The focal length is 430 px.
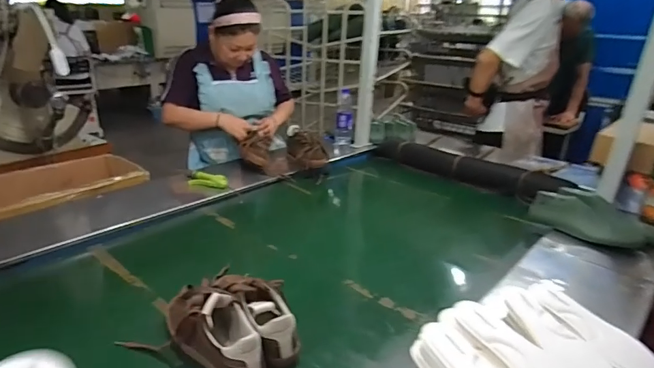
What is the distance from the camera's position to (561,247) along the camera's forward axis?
1.12 m

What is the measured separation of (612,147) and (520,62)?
66.5cm

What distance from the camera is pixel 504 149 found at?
79.79 inches

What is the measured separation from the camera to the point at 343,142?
1821mm

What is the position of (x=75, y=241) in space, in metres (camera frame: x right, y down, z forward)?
(-0.590, 0.135, 0.971)

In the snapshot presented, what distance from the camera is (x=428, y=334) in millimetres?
646

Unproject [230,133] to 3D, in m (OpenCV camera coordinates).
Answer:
(-0.358, -0.185, 1.568)

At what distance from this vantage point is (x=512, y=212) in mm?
1457

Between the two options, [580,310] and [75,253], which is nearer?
[580,310]

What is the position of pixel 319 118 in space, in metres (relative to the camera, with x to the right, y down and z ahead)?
(-0.041, -0.341, 2.234)

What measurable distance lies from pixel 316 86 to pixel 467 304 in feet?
5.66

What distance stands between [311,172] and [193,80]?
1.916 feet

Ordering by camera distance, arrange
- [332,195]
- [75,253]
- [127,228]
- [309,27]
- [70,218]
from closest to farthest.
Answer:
[75,253], [127,228], [70,218], [332,195], [309,27]

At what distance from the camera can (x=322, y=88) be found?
2189mm

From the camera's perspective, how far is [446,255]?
5.363 feet

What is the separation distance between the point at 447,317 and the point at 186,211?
757mm

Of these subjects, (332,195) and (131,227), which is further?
(332,195)

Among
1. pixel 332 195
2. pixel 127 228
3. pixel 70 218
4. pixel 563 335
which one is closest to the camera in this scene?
pixel 563 335

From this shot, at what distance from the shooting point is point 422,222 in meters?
1.71

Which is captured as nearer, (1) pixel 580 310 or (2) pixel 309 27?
(1) pixel 580 310

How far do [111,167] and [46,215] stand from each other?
0.27 metres

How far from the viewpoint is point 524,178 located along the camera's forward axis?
140.4 cm

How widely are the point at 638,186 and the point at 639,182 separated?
0.044 ft
